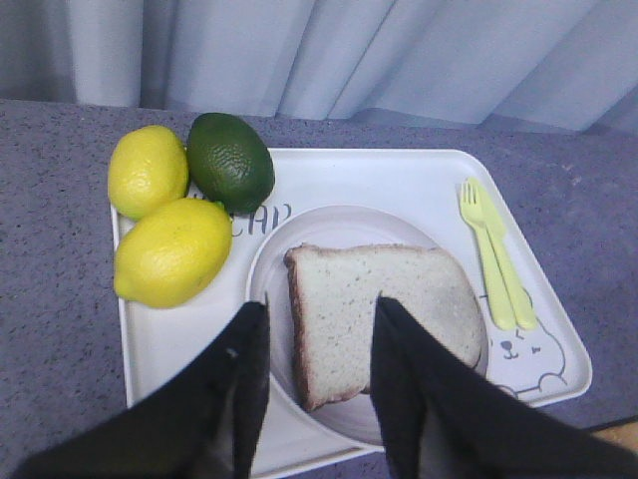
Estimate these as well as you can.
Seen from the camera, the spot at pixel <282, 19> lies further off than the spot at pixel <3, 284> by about 6.5 cm.
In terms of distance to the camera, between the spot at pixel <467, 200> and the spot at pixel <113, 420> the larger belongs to the spot at pixel <467, 200>.
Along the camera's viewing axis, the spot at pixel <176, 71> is 44.2 cm out.
